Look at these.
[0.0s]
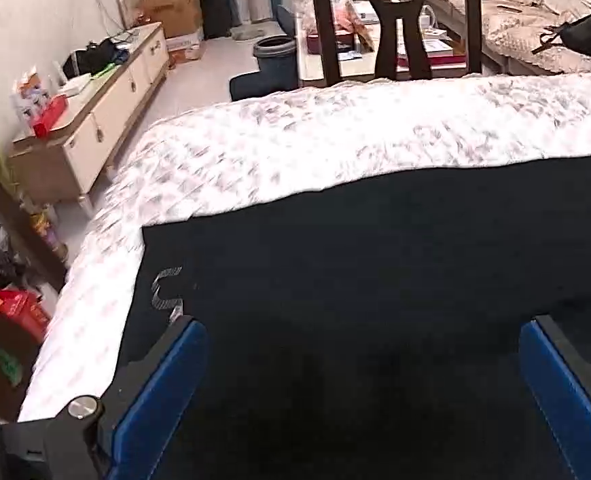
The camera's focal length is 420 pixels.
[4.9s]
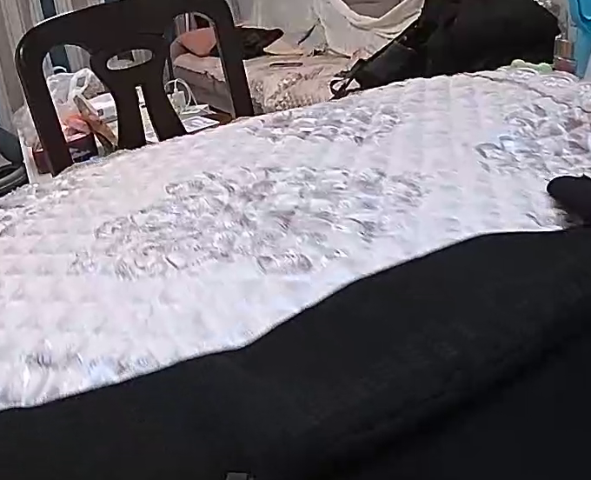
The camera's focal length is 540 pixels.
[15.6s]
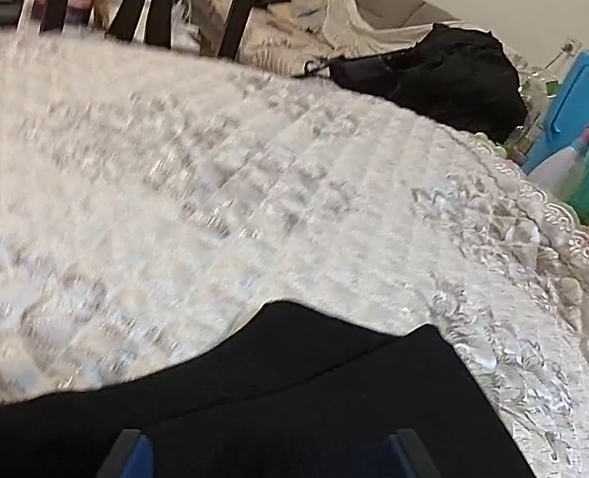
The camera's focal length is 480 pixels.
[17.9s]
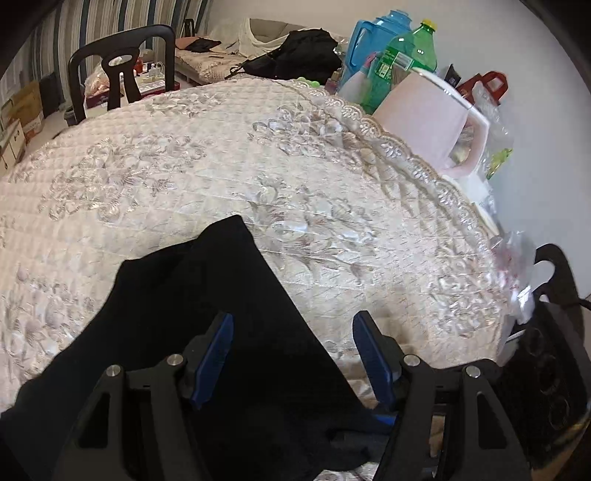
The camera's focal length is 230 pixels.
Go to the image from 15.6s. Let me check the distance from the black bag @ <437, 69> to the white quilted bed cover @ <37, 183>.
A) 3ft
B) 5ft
B)
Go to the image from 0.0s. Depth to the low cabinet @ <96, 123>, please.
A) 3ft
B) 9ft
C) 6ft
C)
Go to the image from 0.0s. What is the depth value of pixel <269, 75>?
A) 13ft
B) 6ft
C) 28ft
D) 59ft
B)
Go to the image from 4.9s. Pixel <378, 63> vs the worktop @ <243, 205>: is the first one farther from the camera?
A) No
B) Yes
B)
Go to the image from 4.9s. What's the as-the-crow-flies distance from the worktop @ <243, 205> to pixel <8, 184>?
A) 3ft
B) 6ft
B)
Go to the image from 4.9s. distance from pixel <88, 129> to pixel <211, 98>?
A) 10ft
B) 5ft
B)
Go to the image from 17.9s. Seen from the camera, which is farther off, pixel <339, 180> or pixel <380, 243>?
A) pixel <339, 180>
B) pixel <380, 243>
A)
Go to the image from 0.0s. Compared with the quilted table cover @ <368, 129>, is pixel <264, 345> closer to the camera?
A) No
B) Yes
B)
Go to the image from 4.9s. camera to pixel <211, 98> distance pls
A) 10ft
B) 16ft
A)
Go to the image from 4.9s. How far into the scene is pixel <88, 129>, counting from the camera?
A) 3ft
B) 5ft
B)
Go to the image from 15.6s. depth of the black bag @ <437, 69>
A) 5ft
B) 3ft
A)
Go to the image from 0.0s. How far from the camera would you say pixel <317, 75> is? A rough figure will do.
5ft
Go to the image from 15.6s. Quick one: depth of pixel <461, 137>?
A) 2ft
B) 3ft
A)
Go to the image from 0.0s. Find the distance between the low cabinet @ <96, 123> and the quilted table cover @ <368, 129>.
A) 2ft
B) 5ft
B)
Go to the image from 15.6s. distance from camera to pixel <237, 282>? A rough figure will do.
1ft
